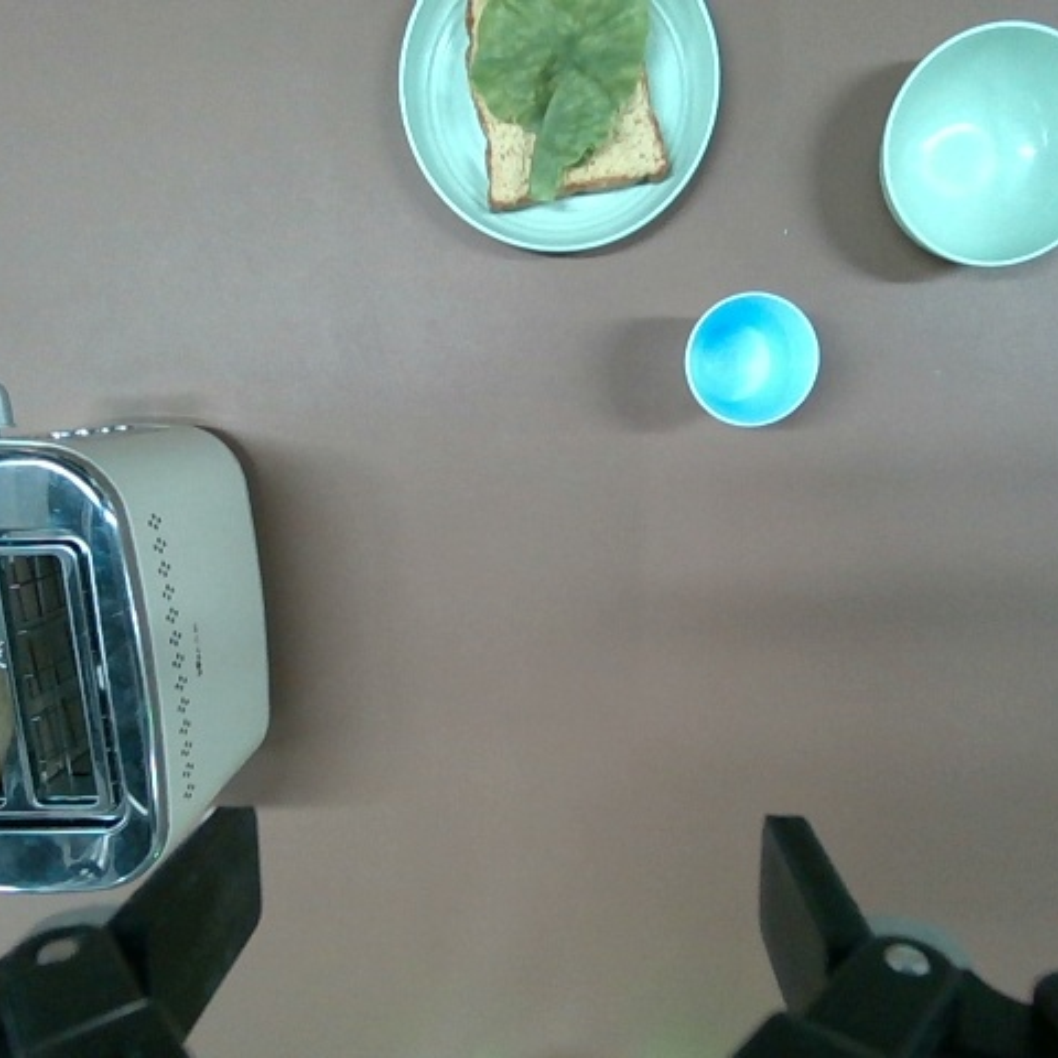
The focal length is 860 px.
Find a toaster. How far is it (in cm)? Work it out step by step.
Position in the image: (100, 549)
Edge pixels: (50, 433), (71, 891)
Apparent size = √((71 − 50)² + (891 − 433)²) = 458 px
Physical size ≈ 25.3 cm
Depth = focal length × physical size / apparent size = 860 × 25.3 / 458 = 47.5 cm
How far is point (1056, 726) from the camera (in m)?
0.616
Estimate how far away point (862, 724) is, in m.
0.620
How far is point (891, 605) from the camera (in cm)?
60.3
